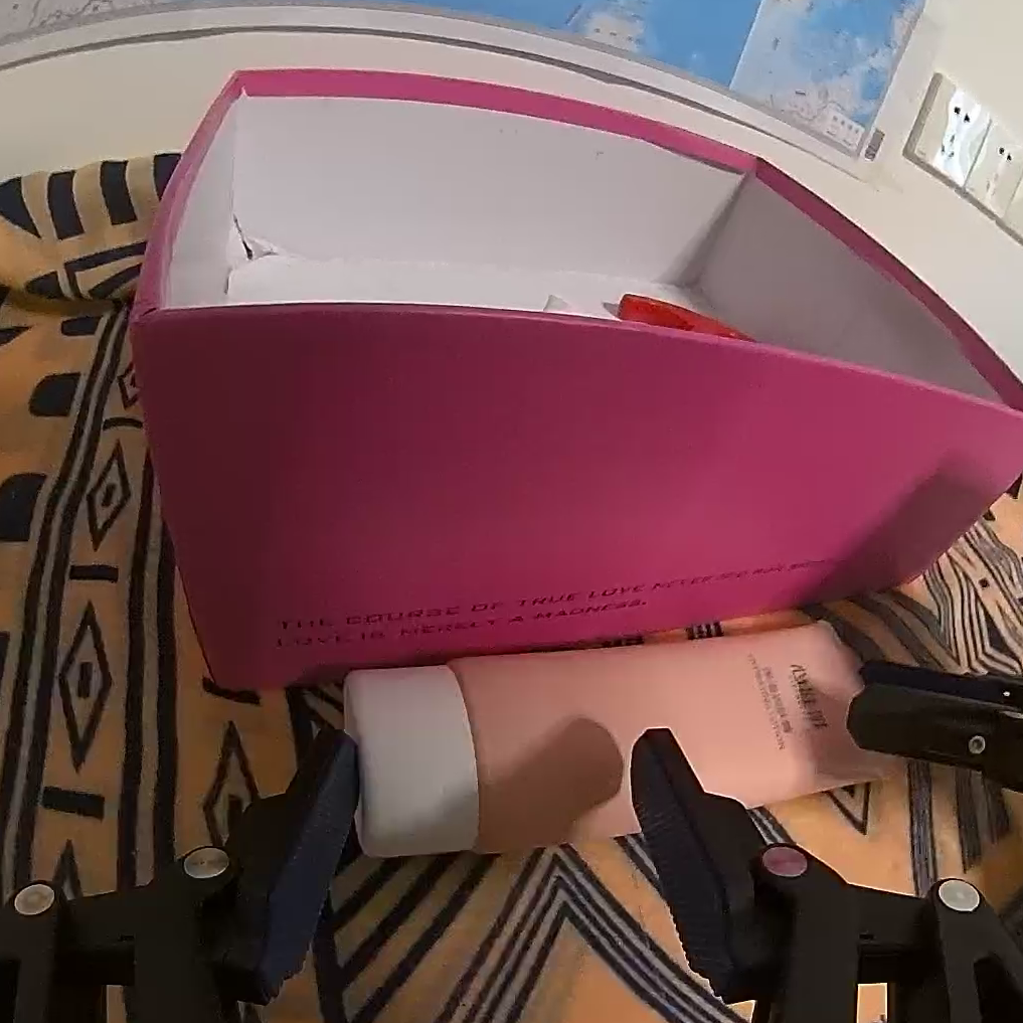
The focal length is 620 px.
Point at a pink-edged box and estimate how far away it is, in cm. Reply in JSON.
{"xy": [413, 441], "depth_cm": 9.4}
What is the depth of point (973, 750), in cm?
12.4
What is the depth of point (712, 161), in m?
0.28
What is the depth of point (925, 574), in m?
0.25
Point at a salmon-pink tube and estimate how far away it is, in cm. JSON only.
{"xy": [492, 754], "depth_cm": 12.5}
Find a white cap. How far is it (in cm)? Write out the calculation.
Position in the image: (407, 713)
Opposite edges: (403, 667), (421, 853)
Span in the image = √((421 − 403)² + (853 − 667)²) = 187 px
True span ≈ 4.1 cm
Distance from the camera = focal length × true span ÷ span in the image = 620 × 4.1 ÷ 187 = 13.6 cm
